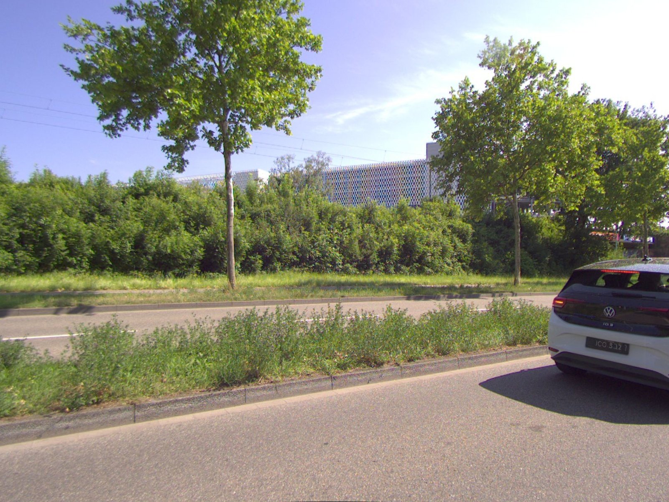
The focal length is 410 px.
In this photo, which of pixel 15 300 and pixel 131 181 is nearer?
pixel 15 300

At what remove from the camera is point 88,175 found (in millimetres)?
24515

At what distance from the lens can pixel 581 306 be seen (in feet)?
14.6

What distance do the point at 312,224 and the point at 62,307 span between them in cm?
2323

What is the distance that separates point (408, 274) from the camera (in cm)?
2856

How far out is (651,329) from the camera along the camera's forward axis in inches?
154

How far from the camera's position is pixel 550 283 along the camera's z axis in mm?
4926

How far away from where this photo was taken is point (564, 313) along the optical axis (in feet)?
15.0

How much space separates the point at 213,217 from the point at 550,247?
36754 mm

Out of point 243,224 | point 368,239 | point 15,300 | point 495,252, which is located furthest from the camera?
point 495,252

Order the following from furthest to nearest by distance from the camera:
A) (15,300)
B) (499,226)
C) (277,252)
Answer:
(499,226) → (277,252) → (15,300)

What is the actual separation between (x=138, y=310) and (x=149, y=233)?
15.4m

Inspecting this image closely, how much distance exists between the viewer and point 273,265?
1033 inches

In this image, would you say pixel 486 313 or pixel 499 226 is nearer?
pixel 486 313

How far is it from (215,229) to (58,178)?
11.7m

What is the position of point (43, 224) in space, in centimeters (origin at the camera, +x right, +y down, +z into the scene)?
(-1437, -126, 2044)

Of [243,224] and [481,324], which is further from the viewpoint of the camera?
[243,224]

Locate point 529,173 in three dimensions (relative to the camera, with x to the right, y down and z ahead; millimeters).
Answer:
(10973, -4170, 23052)

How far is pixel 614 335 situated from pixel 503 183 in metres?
18.4

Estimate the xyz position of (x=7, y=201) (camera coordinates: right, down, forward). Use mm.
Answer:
(-17779, -2613, 22520)

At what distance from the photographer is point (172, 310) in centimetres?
1036

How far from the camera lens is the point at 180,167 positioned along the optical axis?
50.1 ft

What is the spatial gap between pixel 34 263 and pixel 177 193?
34.8ft
